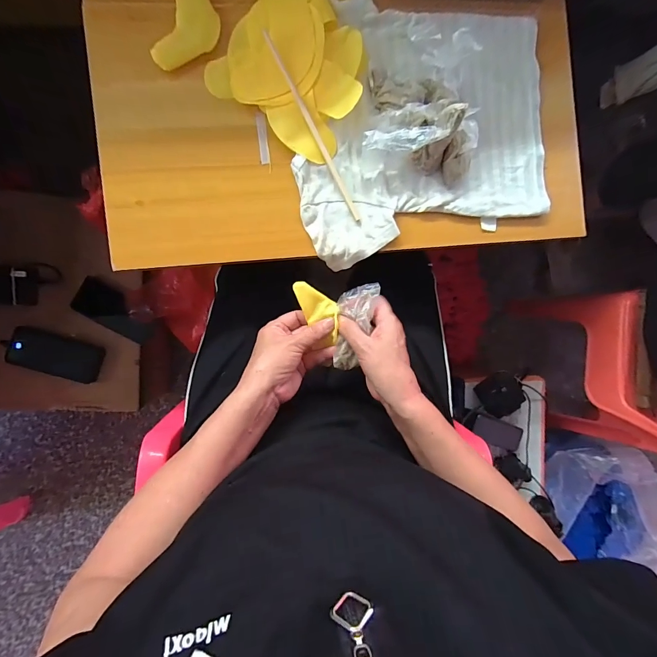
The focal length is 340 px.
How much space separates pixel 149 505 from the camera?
31.2cm

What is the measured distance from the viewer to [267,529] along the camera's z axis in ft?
0.74

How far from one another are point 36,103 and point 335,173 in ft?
2.79

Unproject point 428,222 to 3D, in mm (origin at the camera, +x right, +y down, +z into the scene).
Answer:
(128, -136, 436)

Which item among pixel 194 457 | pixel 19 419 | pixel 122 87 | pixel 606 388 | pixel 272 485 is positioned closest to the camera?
pixel 272 485

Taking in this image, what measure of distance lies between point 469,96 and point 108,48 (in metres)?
0.43

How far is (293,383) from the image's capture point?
0.39 metres

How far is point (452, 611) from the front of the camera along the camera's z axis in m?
0.18

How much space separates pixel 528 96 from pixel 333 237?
0.32m

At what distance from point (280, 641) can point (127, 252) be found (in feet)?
1.26

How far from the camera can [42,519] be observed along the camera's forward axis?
2.740 ft

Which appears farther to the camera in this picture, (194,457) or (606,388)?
(606,388)

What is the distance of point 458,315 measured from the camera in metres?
0.87

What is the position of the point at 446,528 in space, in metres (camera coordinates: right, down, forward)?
(0.079, 0.134, 0.228)

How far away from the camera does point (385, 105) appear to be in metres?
0.41

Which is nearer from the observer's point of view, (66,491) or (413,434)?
(413,434)

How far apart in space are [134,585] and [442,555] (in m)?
0.19

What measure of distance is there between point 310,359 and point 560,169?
428 mm

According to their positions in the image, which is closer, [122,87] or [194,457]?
[194,457]

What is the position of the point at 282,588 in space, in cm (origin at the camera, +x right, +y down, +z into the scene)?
(-2.6, 14.6, 19.1)

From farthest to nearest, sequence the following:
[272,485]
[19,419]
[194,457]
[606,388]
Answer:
[19,419]
[606,388]
[194,457]
[272,485]

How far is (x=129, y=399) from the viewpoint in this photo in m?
0.69

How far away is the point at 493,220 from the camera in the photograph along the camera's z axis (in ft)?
1.44
